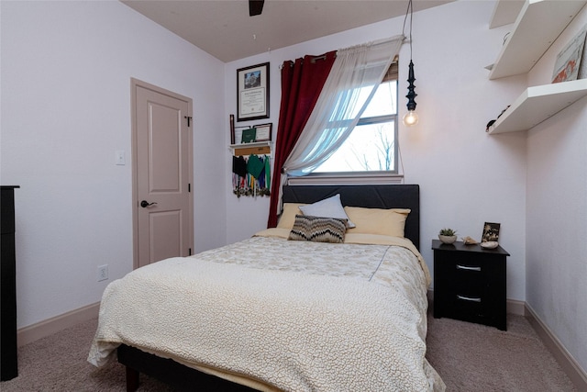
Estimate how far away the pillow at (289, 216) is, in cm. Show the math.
Edges: (294, 203), (286, 229)
Physical size ≈ 28.0 cm
Size in pixels = √((294 − 286)² + (229 − 203)²) = 27 px
Focal length ≈ 270 px
Distance = focal length × physical size ÷ size in pixels = 270 × 28.0 ÷ 27 = 280.0 cm
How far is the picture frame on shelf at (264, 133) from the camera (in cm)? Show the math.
Edges: (263, 123), (263, 141)
Physical size ≈ 22.1 cm
Size in pixels = 141 − 123 = 18 px
Distance = focal length × physical size ÷ size in pixels = 270 × 22.1 ÷ 18 = 331.5 cm
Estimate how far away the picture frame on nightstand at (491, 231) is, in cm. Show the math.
Edges: (489, 222), (489, 241)
Physical size ≈ 16.8 cm
Size in pixels = 241 − 222 = 19 px
Distance = focal length × physical size ÷ size in pixels = 270 × 16.8 ÷ 19 = 238.7 cm
